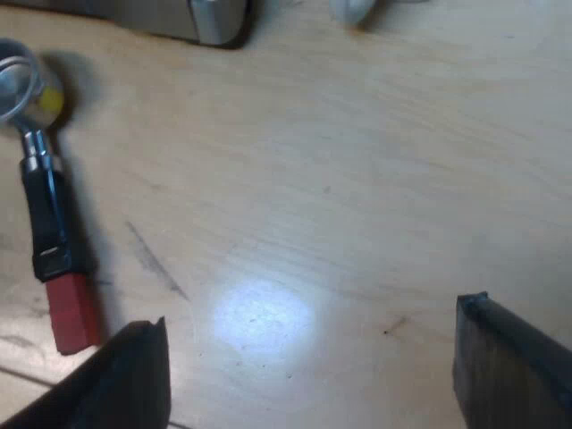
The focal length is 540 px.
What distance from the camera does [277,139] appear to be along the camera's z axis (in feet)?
1.172

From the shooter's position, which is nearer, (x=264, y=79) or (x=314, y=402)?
(x=314, y=402)

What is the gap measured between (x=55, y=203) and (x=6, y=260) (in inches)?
2.32

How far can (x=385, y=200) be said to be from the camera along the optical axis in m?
0.343

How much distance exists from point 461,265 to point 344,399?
0.107m

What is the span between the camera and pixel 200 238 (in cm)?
35.4

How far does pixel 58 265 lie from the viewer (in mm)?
334

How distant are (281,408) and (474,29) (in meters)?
0.268

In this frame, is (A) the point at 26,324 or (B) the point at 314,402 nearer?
(B) the point at 314,402

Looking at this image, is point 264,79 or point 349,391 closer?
point 349,391

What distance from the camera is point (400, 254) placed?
1.109ft

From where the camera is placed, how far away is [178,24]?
1.138ft

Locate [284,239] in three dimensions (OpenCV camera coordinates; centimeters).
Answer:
(-0.6, 0.9, 34.7)

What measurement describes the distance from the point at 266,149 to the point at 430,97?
0.110 metres

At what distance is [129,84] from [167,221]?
0.099m

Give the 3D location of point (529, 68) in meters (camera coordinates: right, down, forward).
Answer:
(0.148, -0.098, 0.346)

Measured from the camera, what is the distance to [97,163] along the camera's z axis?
1.210 feet

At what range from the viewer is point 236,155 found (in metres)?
0.359

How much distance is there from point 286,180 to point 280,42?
0.309ft

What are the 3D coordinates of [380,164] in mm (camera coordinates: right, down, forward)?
(55, -38, 347)

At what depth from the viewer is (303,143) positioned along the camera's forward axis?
0.355 m
